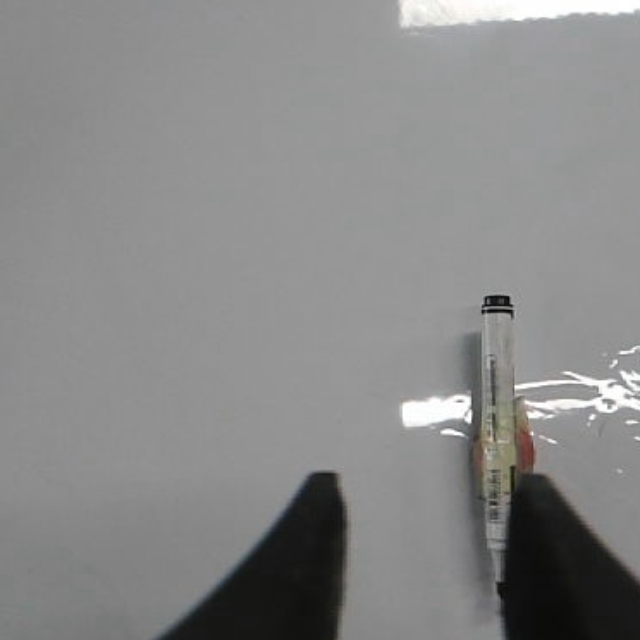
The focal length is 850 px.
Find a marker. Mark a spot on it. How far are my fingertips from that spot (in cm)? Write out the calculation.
Where the fingertips would meet: pixel (424, 533), depth ~ 11.6 cm
Marker: pixel (498, 443), depth ~ 39.4 cm
Ahead = object depth - fingertip depth = 39.4 - 11.6 = 27.8 cm
Right of the fingertips ~ 3.3 cm
Down from the fingertips ~ 3.7 cm
Straight-line distance = sqrt(ahead**2 + right**2 + down**2) = sqrt(27.8**2 + 3.3**2 + 3.7**2) = 28.2 cm
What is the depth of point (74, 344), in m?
0.407
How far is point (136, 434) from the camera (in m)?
0.401
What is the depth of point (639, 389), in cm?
42.5
